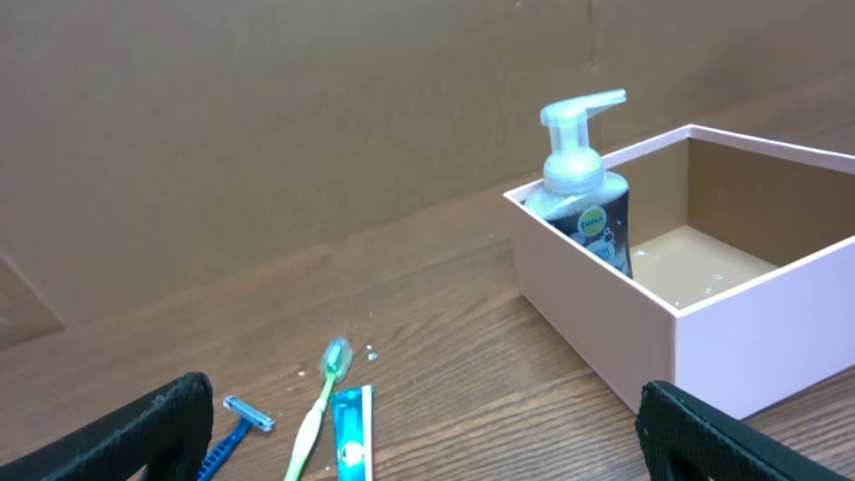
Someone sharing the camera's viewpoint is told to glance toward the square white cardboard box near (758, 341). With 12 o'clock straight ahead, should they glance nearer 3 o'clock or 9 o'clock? 3 o'clock.
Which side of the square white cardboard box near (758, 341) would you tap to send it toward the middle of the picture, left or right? Right.
